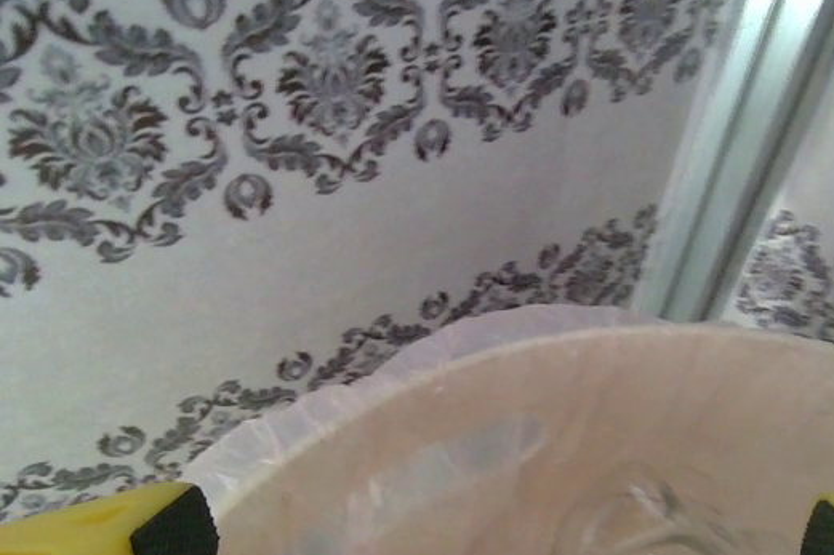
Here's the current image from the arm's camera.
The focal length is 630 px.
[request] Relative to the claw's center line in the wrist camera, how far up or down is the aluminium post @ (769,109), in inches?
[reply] up 1.0
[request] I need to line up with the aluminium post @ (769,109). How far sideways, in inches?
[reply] right 4.3
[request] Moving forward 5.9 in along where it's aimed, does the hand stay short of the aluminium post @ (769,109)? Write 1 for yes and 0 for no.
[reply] 1
